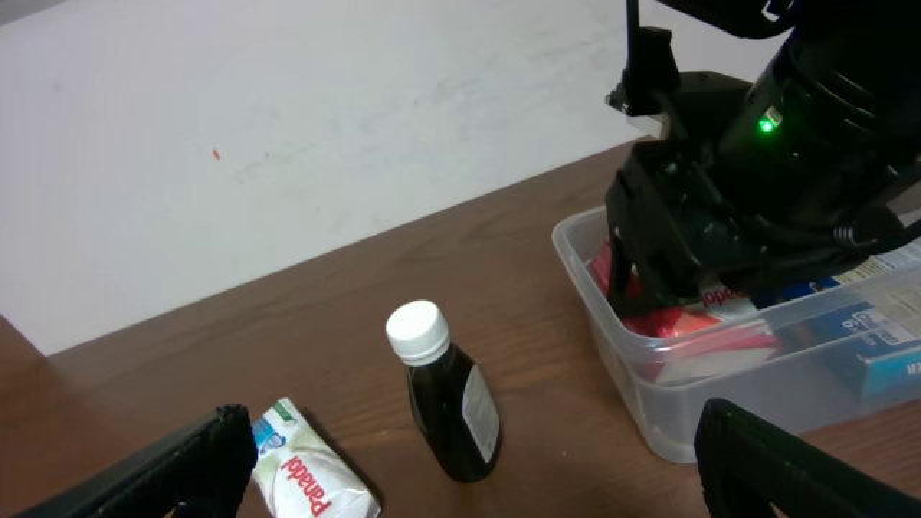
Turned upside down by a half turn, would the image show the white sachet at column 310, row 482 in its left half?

no

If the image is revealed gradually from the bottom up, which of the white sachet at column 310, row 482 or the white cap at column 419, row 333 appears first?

the white sachet

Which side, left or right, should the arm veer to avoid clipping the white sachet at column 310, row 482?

right

